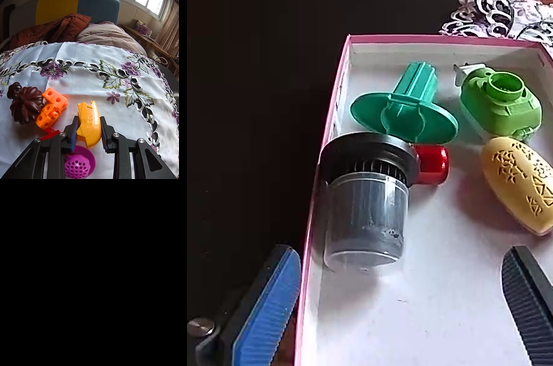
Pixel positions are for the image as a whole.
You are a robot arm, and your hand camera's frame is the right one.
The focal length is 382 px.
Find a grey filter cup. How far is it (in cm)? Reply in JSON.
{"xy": [364, 212], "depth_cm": 19.0}
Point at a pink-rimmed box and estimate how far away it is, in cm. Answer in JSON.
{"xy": [471, 295], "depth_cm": 19.9}
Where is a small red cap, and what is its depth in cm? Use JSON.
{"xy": [431, 164], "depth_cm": 23.9}
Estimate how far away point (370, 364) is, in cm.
17.0
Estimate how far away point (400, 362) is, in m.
0.171
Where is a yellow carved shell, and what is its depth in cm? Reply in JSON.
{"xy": [528, 194], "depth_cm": 22.0}
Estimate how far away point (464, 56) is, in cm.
34.9
